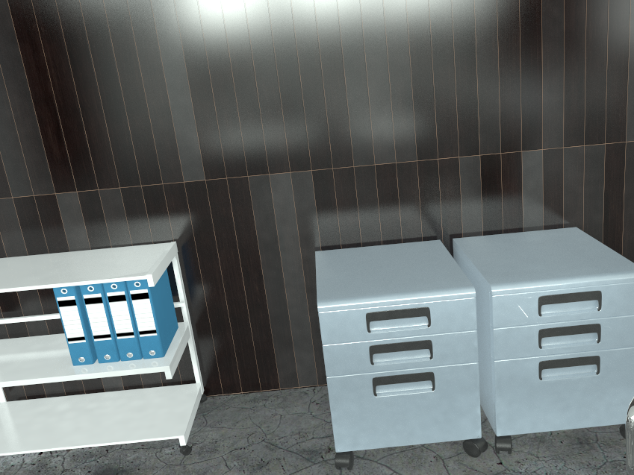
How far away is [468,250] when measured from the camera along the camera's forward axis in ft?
7.52

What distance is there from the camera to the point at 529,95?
2.33 metres

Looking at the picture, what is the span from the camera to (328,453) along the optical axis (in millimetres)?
2241

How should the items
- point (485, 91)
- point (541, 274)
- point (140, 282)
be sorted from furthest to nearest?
point (485, 91) → point (140, 282) → point (541, 274)

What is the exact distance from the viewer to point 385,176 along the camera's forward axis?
2.41 metres

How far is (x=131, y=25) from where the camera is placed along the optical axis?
88.7 inches

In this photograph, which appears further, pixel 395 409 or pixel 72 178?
pixel 72 178

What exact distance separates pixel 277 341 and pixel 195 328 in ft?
1.06

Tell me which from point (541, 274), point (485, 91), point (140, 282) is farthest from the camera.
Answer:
point (485, 91)

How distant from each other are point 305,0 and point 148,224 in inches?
38.4

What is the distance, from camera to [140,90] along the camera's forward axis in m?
2.31

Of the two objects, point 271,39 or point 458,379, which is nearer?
point 458,379

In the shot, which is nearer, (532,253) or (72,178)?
(532,253)

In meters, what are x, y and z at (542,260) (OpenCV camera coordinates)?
(0.73, 0.07, 2.11)

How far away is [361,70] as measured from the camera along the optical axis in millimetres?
2301

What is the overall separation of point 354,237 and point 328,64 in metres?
0.63

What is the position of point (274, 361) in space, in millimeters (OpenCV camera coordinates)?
(-169, 493, 2644)

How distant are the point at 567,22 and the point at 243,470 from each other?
188 centimetres

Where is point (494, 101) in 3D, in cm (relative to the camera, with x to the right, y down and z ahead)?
(63, -48, 233)

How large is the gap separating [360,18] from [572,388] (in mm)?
1401

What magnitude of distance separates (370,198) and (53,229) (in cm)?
116

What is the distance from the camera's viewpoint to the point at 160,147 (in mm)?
2367

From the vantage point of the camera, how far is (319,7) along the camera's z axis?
88.5 inches
